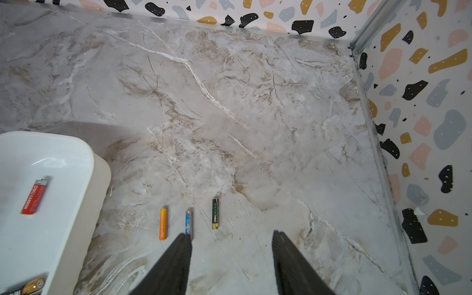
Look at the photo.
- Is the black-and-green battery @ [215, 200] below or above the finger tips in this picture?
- Above.
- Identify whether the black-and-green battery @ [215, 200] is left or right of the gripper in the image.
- Left.
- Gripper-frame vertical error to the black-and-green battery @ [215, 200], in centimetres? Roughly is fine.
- 11 centimetres down.
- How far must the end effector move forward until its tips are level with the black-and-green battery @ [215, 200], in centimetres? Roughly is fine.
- Around 15 centimetres.
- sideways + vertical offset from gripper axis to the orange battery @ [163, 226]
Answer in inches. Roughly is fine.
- 4 inches to the left and 5 inches down.
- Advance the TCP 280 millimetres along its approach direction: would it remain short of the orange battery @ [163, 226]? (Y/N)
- N.
